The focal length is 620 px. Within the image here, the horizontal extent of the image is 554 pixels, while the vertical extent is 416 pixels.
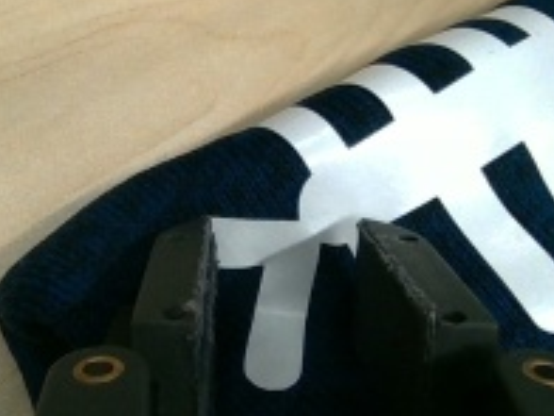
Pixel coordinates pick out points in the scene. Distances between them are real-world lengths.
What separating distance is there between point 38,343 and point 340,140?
58mm

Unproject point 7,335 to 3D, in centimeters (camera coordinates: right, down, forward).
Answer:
(-4.1, 1.9, 8.9)

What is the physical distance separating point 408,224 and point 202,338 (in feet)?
0.16

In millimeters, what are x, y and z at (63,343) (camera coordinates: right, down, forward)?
(-30, 19, 84)

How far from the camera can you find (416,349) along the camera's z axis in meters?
0.07

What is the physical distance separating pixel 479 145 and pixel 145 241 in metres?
0.07

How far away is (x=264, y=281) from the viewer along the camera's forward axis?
0.10 m

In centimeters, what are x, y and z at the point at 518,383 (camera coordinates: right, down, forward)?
(2.5, 1.9, 6.6)

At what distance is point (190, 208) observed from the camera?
0.325ft

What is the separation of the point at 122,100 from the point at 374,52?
0.07 metres

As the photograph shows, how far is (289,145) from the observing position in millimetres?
103

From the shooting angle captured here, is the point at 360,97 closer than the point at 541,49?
Yes

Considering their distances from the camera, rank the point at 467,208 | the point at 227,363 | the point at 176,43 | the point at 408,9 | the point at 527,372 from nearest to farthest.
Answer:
1. the point at 527,372
2. the point at 227,363
3. the point at 467,208
4. the point at 176,43
5. the point at 408,9

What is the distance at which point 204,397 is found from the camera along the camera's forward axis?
0.08 meters

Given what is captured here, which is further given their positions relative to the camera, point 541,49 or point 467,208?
point 541,49

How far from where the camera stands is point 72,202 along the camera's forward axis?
0.393ft

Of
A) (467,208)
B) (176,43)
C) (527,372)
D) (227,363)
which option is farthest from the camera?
(176,43)

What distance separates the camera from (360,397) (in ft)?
0.32

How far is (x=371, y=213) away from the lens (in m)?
0.11

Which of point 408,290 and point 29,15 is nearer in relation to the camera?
point 408,290

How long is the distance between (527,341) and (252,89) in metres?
0.08

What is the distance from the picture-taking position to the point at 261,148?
103 mm
